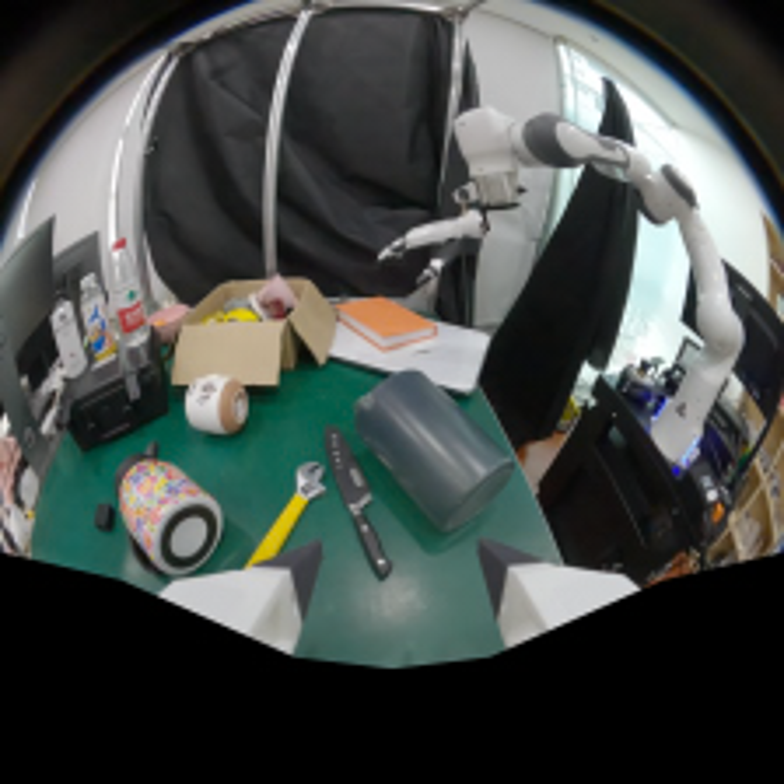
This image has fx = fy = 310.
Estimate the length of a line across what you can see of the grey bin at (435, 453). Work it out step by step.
Real size ≈ 11.1 cm
Edge pixels: (397, 478), (464, 412)
Size in the image = √((464 − 397)² + (478 − 412)²) = 94 px
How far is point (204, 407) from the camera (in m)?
0.40
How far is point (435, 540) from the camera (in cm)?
35.3
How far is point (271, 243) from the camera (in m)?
0.72
